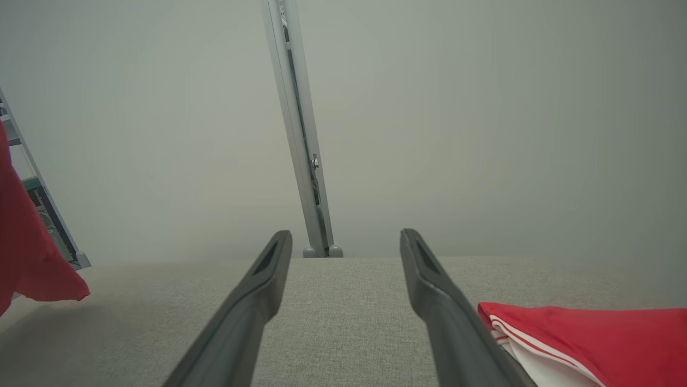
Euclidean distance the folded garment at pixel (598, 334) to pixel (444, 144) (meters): 0.452
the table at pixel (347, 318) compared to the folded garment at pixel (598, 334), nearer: folded garment
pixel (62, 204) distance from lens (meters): 0.895
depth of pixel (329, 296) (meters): 0.332
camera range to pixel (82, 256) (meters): 0.942
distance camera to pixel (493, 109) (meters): 0.549
